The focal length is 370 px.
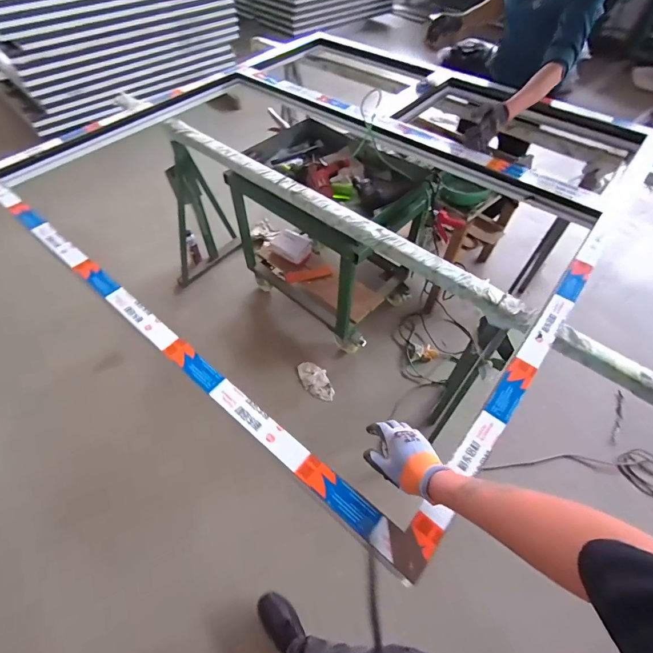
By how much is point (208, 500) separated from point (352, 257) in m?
0.876

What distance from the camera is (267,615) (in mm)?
1153

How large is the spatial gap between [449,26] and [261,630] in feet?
7.656

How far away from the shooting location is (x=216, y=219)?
6.799 ft

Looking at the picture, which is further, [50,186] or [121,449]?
[50,186]

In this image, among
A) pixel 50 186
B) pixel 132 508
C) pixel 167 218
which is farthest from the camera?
pixel 167 218

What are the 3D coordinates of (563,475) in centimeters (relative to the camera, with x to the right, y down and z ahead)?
(102.6, 64.5, 167.3)

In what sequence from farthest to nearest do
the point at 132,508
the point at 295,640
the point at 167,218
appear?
the point at 167,218 > the point at 295,640 > the point at 132,508

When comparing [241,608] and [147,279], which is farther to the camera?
[147,279]

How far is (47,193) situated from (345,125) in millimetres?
1347

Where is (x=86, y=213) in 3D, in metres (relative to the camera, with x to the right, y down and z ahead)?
(-1.186, -0.558, 1.779)

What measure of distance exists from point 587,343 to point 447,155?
0.776 m

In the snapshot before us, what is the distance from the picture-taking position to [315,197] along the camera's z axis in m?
1.216

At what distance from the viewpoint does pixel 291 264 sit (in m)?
1.909

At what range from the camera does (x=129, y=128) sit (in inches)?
60.51

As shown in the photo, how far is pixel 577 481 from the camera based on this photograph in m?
1.650

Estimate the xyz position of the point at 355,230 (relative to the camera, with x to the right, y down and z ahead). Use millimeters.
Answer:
(89, -298, 1143)

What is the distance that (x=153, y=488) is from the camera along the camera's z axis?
3.335ft

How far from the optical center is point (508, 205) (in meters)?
1.894

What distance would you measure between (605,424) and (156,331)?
184.3cm

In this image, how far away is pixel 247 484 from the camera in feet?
3.757

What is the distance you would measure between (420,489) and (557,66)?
1467 millimetres

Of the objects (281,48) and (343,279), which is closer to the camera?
(343,279)
